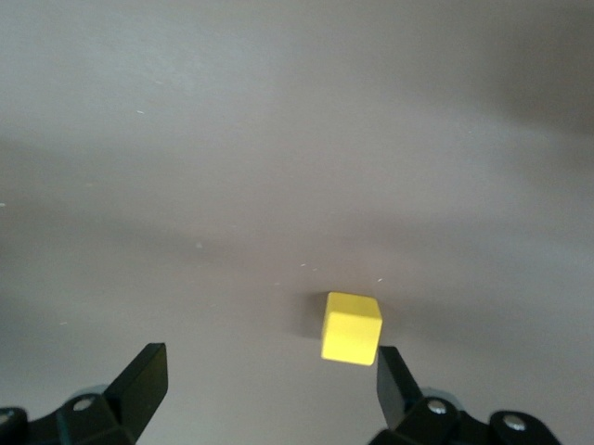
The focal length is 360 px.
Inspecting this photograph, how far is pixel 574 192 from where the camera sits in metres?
0.334

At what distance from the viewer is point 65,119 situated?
0.360 metres

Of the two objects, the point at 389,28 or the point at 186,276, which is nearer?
the point at 389,28

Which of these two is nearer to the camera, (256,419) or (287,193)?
(287,193)

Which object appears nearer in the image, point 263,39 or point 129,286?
point 263,39

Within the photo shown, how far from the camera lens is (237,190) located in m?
0.361

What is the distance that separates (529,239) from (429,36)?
0.703 feet

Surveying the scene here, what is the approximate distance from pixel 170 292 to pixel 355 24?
1.069 feet

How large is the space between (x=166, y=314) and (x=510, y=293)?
364 millimetres

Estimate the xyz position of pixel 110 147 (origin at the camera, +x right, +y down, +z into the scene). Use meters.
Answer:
(-0.191, -0.077, 0.362)

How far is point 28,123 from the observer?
364mm

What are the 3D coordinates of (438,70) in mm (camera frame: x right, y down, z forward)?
(125, -138, 321)

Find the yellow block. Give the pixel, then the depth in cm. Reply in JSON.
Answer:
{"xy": [354, 327], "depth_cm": 33.1}

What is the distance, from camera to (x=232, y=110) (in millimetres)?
344

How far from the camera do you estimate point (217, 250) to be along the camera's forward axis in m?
0.377

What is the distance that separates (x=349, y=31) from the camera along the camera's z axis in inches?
12.62

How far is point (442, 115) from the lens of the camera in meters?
0.329

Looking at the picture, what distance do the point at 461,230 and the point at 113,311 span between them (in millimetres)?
385
